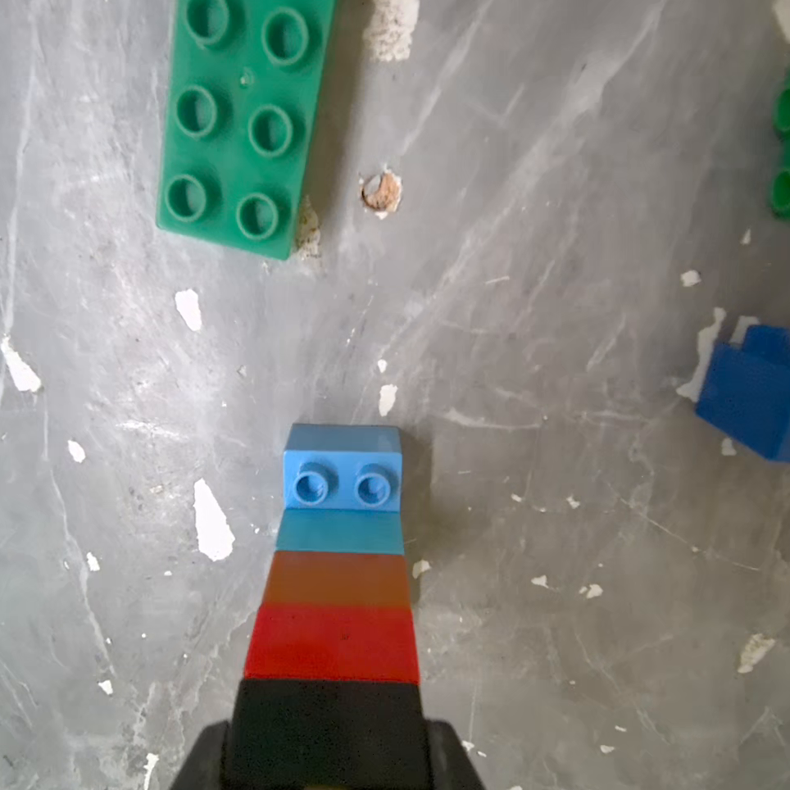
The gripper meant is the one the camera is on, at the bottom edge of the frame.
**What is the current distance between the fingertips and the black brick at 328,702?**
1.2 centimeters.

